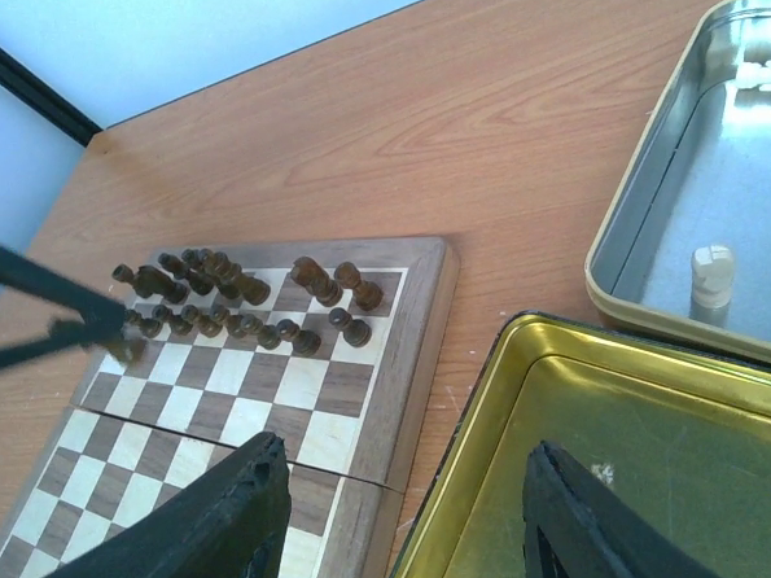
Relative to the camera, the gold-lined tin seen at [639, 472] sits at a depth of 22 centimeters.
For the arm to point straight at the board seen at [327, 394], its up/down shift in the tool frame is 11 centimeters down.
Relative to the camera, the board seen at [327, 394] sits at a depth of 28 centimeters.
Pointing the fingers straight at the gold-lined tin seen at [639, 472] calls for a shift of 10 centimeters to the right and 10 centimeters down.
